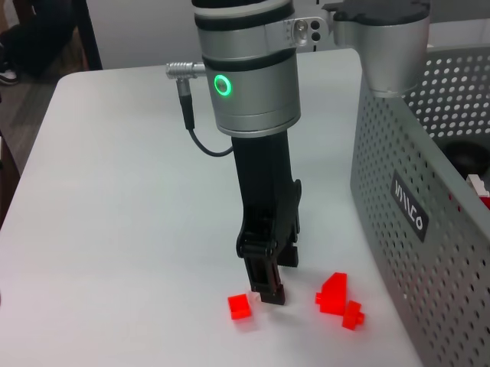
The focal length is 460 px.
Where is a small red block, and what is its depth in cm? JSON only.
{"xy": [240, 310], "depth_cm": 36.5}
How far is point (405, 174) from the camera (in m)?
0.313
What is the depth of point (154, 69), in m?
0.721
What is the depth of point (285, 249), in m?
0.388
